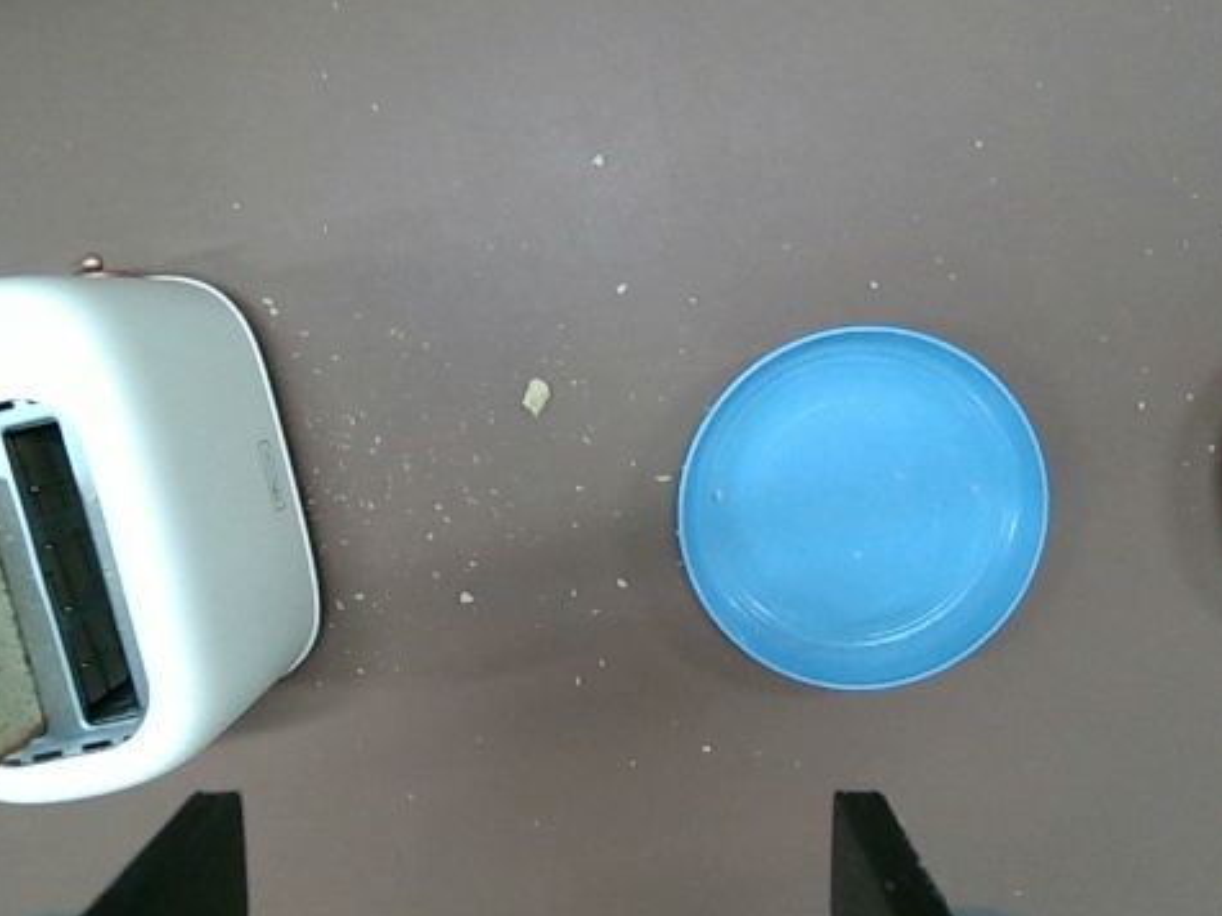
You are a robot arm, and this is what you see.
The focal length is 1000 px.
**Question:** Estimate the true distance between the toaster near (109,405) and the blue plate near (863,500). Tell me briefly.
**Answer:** About 37.7 cm.

